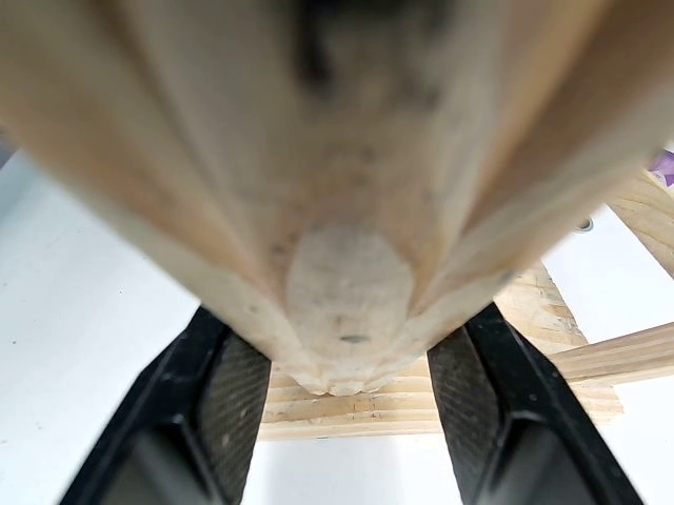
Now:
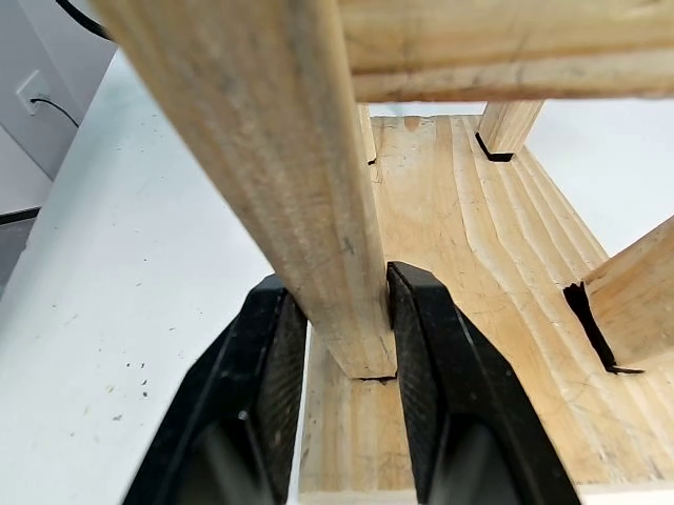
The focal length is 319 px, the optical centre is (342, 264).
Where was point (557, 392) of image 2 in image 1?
out of view
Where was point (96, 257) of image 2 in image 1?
out of view
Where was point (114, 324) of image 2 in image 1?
out of view
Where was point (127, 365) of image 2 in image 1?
out of view
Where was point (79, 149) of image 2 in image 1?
[15, 167]
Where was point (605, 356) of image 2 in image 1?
out of view
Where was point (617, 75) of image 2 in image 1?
out of view
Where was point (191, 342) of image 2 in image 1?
[13, 467]
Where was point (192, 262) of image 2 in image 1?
[53, 366]
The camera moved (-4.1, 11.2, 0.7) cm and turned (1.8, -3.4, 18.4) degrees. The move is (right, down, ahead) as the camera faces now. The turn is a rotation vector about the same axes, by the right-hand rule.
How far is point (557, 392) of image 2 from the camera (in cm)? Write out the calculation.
In image 1: out of view, so can't triangulate
Estimated depth ~ 11.2 cm
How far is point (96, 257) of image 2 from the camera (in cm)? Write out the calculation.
In image 1: out of view, so can't triangulate
Estimated depth ~ 18.7 cm
